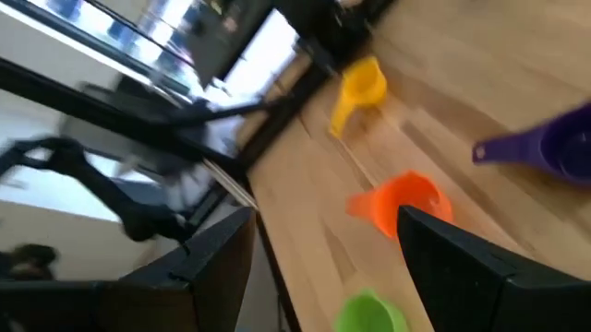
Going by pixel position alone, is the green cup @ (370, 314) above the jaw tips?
no
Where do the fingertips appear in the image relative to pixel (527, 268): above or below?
above
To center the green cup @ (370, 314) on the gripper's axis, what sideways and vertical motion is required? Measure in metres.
0.080 m to the right, 0.262 m down
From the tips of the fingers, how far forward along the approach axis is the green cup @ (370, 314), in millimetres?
200 mm
